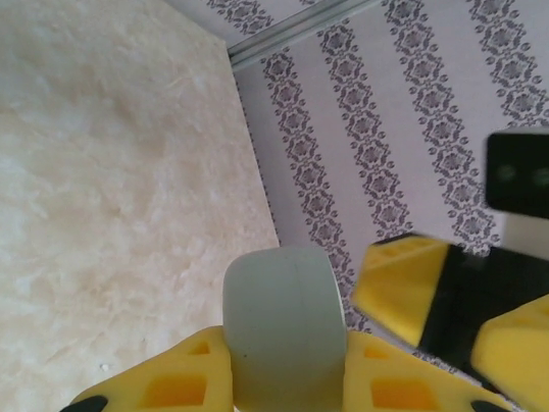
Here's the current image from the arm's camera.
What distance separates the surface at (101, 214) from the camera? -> About 405 millimetres
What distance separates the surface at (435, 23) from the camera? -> About 717 millimetres
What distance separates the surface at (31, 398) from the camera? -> About 296 millimetres
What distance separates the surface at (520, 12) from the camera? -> About 661 millimetres
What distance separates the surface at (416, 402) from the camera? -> About 69 millimetres
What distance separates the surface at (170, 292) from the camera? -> About 463 millimetres
